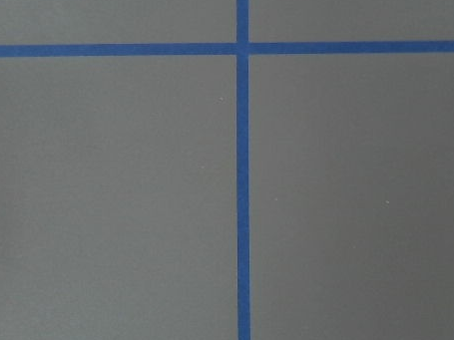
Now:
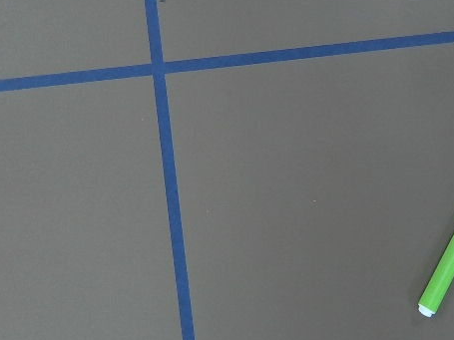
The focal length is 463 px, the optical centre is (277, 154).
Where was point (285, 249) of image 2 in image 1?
[352, 249]
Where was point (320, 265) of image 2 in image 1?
[386, 269]
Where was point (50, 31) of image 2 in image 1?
out of view
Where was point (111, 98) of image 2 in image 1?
[192, 74]
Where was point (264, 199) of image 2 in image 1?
[336, 195]
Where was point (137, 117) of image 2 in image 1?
[216, 96]
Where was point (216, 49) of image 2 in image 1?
[303, 34]
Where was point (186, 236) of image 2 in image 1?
[252, 223]
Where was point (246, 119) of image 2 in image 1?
[327, 110]
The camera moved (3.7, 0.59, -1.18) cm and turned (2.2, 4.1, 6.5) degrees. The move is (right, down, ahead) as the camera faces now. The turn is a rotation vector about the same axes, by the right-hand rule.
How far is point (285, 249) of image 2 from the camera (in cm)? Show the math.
Same point in image 1: (352, 249)
Lens distortion: small
Corrected for the turn = (352, 249) rotated by (-2.2, -4.1, -6.5) degrees = (330, 259)
Parallax in x = 330 - 285 = 45 px
Pixels from centre = 330 - 277 = 53 px
Depth = (focal length · move right - pixels from centre · move ahead) / parallax = (463 · 3.7 - 53 · (-1.18)) / 45 = (1713.1 - (-62.54)) / 45 = 1775.64 / 45 = 39.5 cm
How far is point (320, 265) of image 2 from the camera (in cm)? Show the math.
Same point in image 1: (386, 269)
Lens distortion: small
Corrected for the turn = (386, 269) rotated by (-2.2, -4.1, -6.5) degrees = (366, 275)
Parallax in x = 366 - 320 = 46 px
Pixels from centre = 366 - 277 = 89 px
Depth = (focal length · move right - pixels from centre · move ahead) / parallax = (463 · 3.7 - 89 · (-1.18)) / 46 = (1713.1 - (-105.02)) / 46 = 1818.12 / 46 = 39.5 cm
